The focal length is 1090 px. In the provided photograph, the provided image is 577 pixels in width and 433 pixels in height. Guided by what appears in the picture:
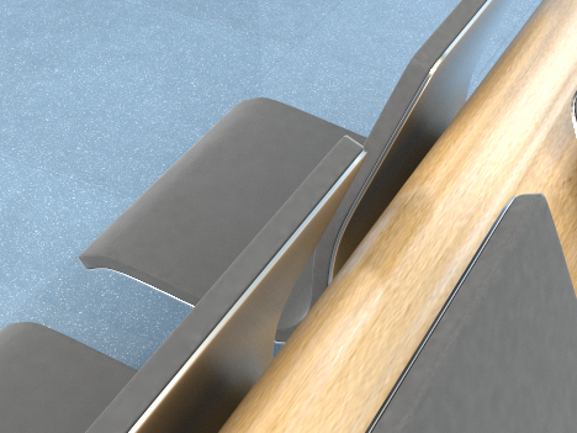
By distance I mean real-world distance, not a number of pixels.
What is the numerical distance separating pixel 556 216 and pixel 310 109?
1.56 metres

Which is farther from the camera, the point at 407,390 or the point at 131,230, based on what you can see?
the point at 131,230

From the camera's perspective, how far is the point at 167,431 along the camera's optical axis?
99 cm

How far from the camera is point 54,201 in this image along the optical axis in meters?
2.46

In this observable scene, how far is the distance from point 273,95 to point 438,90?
1391 mm

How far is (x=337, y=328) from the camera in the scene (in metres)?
1.03

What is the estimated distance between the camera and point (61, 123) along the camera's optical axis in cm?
270

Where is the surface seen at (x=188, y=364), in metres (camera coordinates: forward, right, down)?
(0.86, -0.08, 0.12)

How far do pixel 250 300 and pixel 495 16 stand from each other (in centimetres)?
73

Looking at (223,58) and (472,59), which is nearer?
(472,59)

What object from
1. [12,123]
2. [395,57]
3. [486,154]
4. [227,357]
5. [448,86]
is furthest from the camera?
[395,57]

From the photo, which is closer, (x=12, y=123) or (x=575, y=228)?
(x=575, y=228)

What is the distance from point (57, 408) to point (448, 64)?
681mm

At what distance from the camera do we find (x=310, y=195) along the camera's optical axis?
1016 millimetres

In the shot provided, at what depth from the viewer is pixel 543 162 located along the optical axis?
1.24 m

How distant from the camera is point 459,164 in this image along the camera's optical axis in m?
1.22

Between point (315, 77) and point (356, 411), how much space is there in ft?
6.44

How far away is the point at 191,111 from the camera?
2.73 m

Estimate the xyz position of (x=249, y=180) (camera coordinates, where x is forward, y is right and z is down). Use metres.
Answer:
(1.84, -0.06, -0.06)

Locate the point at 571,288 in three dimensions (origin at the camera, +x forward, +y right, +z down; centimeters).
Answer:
(105, 28, 7)

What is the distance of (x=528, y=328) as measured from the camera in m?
0.97

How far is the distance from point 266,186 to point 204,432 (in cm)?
67

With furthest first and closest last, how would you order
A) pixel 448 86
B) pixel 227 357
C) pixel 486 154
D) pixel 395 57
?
pixel 395 57 → pixel 448 86 → pixel 486 154 → pixel 227 357
